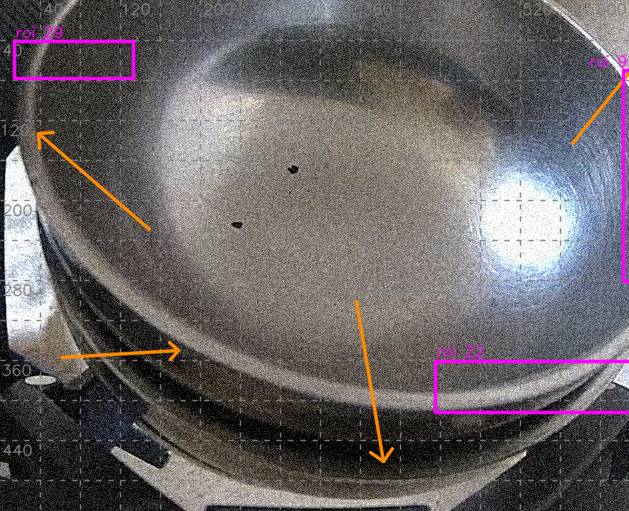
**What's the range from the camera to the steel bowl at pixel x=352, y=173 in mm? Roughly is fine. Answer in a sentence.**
In this image, the depth of the steel bowl at pixel x=352, y=173 is roughly 119 mm.

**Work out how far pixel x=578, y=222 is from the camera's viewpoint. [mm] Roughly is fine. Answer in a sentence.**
The camera's distance to pixel x=578, y=222 comes out to 105 mm.

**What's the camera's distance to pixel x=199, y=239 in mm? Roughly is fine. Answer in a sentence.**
In this image, the depth of pixel x=199, y=239 is roughly 108 mm.

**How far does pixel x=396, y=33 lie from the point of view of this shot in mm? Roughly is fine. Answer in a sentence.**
The range from the camera to pixel x=396, y=33 is 122 mm.

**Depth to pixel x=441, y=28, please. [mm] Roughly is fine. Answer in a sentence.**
Along the camera's viewing axis, pixel x=441, y=28 is 119 mm out.

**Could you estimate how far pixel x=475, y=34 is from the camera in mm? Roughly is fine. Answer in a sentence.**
The camera is separated from pixel x=475, y=34 by 117 mm.

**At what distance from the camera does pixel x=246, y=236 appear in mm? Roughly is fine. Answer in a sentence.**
The distance between the lens and pixel x=246, y=236 is 109 mm.

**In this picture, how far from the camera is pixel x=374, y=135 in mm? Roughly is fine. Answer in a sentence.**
Pixel x=374, y=135 appears at a camera distance of 123 mm.

